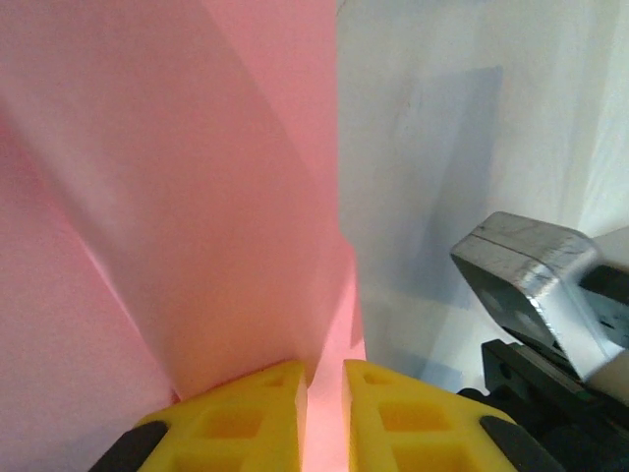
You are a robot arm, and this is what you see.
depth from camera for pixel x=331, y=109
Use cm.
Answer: Roughly 9.6 centimeters.
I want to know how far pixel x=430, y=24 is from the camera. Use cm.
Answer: Roughly 13.2 centimeters.
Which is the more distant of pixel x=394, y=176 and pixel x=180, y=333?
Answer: Pixel x=394, y=176.
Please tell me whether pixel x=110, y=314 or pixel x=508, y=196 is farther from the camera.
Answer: Pixel x=508, y=196.
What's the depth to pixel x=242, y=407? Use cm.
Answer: Roughly 7.0 centimeters.
